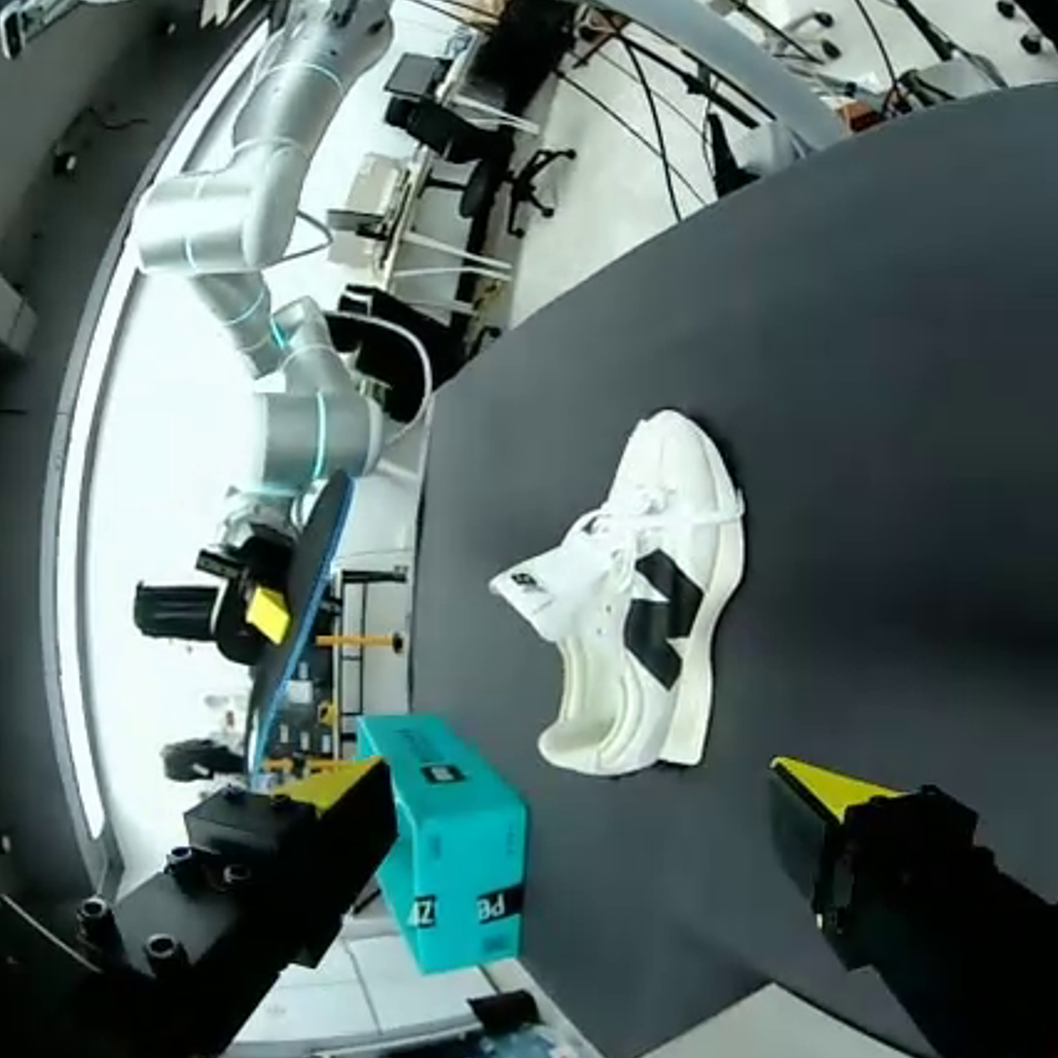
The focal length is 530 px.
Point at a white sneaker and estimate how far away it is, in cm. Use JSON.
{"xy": [629, 594], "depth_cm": 36.5}
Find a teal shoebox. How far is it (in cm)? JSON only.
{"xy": [453, 865], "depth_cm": 57.9}
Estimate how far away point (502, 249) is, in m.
3.04
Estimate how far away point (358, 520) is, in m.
3.11
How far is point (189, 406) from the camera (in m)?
2.49
